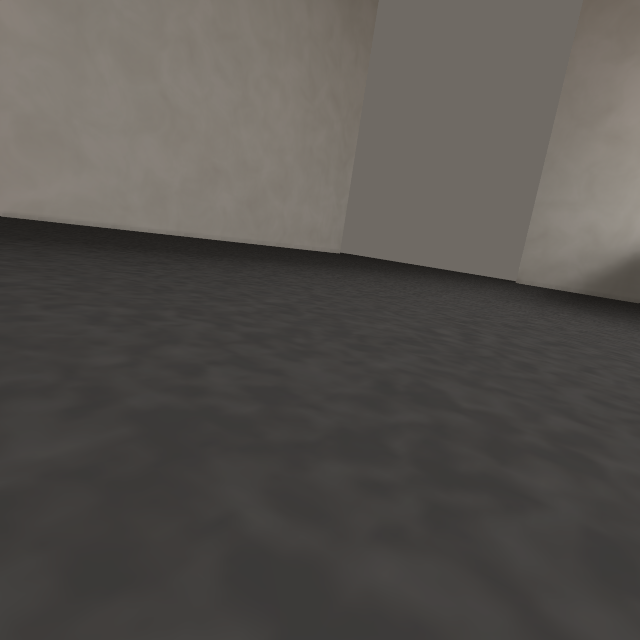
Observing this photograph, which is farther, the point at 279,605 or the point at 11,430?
the point at 11,430

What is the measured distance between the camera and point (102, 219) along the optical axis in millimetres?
3210

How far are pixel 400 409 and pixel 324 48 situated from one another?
5.55m

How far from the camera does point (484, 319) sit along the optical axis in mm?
1166

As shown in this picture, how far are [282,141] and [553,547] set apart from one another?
4.93 meters

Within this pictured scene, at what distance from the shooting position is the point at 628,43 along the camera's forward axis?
4007 millimetres

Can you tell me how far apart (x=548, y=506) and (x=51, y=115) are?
11.605ft

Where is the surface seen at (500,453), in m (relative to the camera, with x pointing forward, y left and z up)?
(0.342, -0.152, -0.112)

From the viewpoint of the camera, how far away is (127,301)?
27.89 inches

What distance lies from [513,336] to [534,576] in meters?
0.82

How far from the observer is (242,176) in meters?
4.27

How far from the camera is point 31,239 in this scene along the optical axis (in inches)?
59.27

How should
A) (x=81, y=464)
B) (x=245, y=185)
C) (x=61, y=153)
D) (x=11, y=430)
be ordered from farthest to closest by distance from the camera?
1. (x=245, y=185)
2. (x=61, y=153)
3. (x=11, y=430)
4. (x=81, y=464)

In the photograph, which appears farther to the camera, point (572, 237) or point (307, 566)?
point (572, 237)

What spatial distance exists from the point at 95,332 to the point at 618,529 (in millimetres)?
544

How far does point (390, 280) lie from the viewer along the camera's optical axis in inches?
84.48

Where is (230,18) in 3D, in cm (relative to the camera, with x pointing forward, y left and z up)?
(373.1, 81.9, 276.0)

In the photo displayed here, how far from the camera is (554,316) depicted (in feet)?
5.08

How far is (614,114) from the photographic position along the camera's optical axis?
13.486 feet

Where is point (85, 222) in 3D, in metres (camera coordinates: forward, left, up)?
(3.112, 1.790, 0.744)

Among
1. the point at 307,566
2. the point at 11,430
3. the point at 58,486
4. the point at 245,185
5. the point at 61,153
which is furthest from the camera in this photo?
the point at 245,185

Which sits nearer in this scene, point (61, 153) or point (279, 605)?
point (279, 605)

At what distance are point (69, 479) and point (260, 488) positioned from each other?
0.11m
